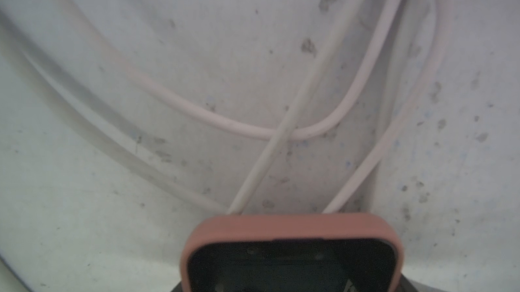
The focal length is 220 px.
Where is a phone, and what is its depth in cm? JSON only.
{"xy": [322, 291], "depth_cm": 7.8}
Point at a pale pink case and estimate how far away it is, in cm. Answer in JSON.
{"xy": [361, 223], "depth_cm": 7.2}
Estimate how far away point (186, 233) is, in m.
0.093
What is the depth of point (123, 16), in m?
0.066
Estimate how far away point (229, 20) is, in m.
0.067
